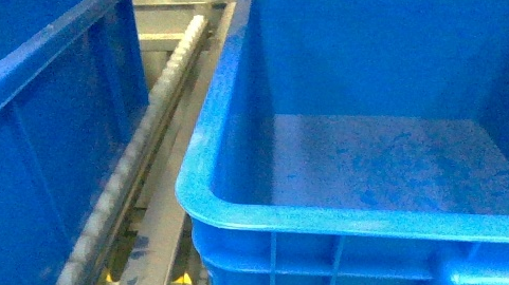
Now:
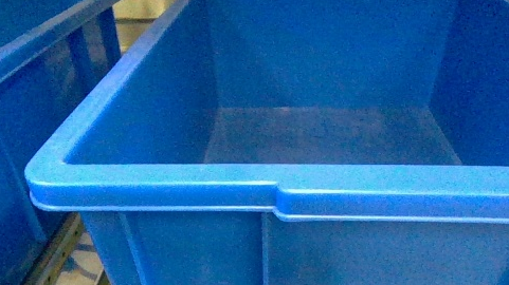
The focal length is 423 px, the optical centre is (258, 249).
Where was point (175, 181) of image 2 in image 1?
moved
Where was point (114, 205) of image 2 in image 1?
moved
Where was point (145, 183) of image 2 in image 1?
moved
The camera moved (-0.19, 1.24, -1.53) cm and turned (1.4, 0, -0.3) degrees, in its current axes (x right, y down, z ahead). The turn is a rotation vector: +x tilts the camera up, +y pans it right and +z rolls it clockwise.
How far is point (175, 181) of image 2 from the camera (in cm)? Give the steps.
In image 1: it moved, so can't triangulate
Depth by eye ~ 17.0 cm
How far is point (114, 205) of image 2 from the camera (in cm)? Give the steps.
In image 1: it moved, so can't triangulate
Depth by eye ~ 17.7 cm
